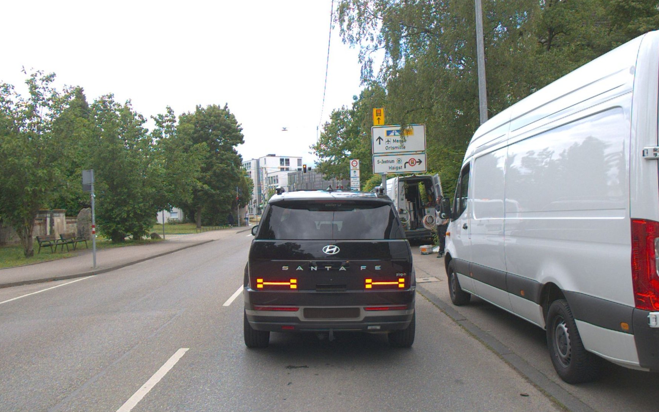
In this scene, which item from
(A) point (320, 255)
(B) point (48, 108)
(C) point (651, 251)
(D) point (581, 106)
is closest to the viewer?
(C) point (651, 251)

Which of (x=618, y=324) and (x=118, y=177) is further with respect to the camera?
(x=118, y=177)

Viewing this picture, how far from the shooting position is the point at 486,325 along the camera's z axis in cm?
792

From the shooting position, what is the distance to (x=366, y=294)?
19.6 feet

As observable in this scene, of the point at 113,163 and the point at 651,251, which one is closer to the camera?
the point at 651,251

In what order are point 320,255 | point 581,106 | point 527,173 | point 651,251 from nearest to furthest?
point 651,251, point 581,106, point 320,255, point 527,173

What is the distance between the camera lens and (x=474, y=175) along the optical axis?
328 inches

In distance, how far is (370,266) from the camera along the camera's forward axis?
5960 mm

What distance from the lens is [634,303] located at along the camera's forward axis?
419cm

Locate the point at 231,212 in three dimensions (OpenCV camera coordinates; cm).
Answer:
(-1150, 77, 7221)

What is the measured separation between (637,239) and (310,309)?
296cm

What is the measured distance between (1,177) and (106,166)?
424 inches

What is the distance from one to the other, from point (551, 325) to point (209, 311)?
5.30m

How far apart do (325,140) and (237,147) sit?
32.4 feet

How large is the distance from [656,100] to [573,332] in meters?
2.12

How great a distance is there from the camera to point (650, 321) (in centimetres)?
403

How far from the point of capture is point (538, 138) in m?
5.99

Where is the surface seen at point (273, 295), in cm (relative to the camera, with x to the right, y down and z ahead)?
(-55, 84, 602)

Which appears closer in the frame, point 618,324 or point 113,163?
point 618,324

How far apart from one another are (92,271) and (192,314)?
34.9 feet

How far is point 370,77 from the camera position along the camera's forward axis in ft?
76.8

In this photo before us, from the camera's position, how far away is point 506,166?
22.6ft

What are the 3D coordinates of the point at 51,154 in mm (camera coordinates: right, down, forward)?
(-9755, -1722, 21504)
